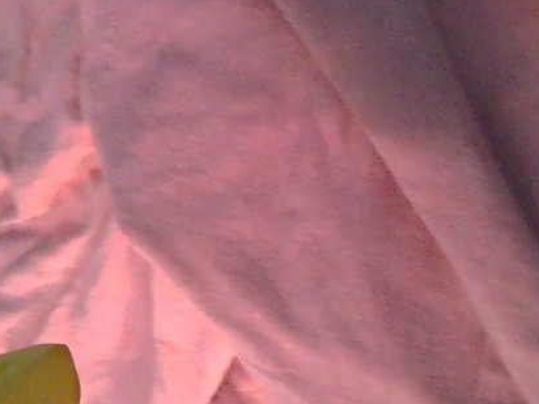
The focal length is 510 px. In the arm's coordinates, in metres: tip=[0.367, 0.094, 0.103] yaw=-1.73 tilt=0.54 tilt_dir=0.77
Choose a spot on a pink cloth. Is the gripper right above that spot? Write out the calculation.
Pink cloth: at (330, 198)
Going straight down, the gripper lands at: (418, 275)
Offset right in the image: about -0.024 m
Offset up in the image: about 0.022 m
Image right, in the arm's axes = (cos(yaw), sin(yaw)) = (cos(-1.73), sin(-1.73)) = (-0.159, -0.987)
Image up, in the arm's axes = (-sin(yaw), cos(yaw)) = (0.987, -0.159)
Move = offset right * image right + offset up * image up = -0.024 * (-0.159, -0.987) + 0.022 * (0.987, -0.159) = (0.026, 0.020) m
New position = tip + move = (0.367, 0.094) + (0.026, 0.020) = (0.393, 0.114) m
Distance to move = sqrt(0.026^2 + 0.020^2) = 0.033 m
Lined up (within 0.02 m)? 0.033 >= 0.02, so no
